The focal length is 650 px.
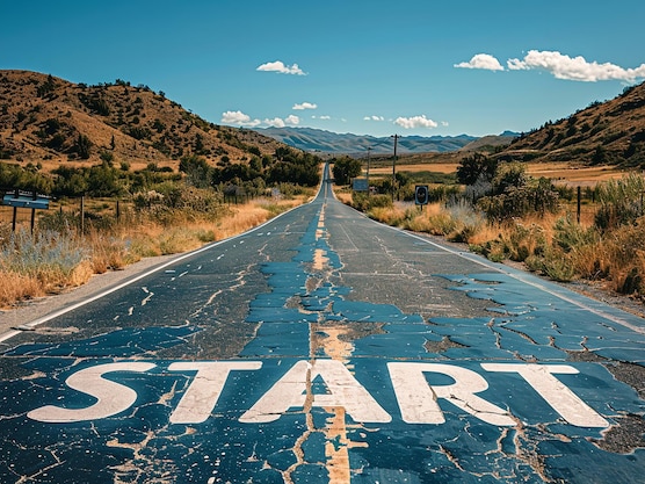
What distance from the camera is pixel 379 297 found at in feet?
33.4

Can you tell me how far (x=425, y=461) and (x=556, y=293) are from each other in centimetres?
777

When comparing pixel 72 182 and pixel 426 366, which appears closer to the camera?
pixel 426 366

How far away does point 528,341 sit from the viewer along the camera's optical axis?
24.0ft

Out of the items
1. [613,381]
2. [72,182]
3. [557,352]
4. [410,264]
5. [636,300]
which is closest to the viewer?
[613,381]

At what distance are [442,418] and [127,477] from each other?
2.26m

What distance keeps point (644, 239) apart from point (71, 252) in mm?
11231

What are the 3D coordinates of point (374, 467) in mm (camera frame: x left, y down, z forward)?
(-308, 1344, 3916)

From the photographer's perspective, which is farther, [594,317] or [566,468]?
[594,317]

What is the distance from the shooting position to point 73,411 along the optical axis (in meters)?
4.90

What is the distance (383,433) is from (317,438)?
1.53 feet

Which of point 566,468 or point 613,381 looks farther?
point 613,381

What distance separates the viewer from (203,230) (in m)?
25.2

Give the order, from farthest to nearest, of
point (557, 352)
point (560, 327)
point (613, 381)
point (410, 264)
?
point (410, 264) > point (560, 327) > point (557, 352) > point (613, 381)

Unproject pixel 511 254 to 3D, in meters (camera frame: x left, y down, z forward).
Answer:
(-4.94, 0.33, 17.24)

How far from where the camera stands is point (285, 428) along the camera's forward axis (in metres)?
4.54

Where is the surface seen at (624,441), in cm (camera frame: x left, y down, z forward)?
(-201, 133, 439)

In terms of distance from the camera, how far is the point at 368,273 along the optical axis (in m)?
13.1

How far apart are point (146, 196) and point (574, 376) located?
30151mm

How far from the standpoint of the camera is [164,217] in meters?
28.0

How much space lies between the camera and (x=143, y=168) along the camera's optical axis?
3114 inches

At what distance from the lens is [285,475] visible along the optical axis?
379 cm

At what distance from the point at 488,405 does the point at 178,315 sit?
4873 millimetres
